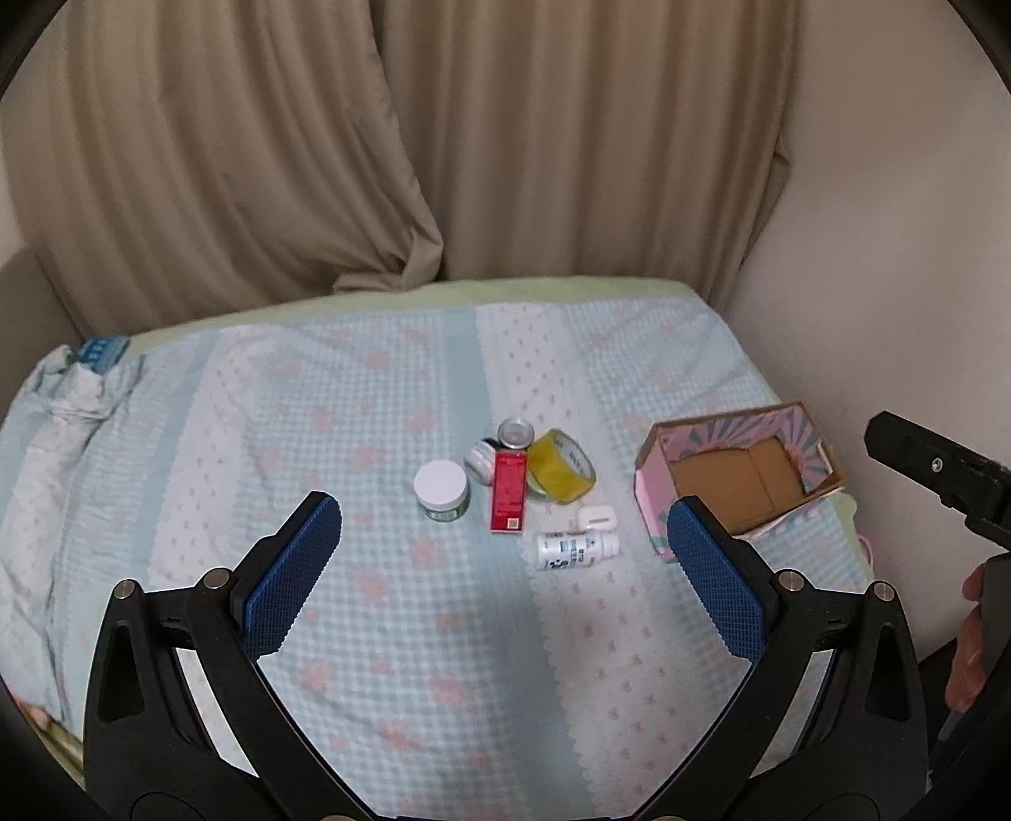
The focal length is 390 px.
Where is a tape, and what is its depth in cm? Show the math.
Position in the image: (560, 466)
Edges: (537, 440), (583, 495)
Size in pixels = sqrt((583 - 537)^2 + (495 - 440)^2) = 72 px
True size: about 9.7 cm
Depth = focal length * true size / size in pixels = 390 * 9.7 / 72 = 52.5 cm
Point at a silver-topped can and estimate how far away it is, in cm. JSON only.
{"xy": [514, 431], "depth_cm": 55.6}
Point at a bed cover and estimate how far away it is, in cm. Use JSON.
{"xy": [461, 683], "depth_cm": 34.5}
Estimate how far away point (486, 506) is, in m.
0.514
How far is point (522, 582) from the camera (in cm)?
44.1
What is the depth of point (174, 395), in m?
0.581
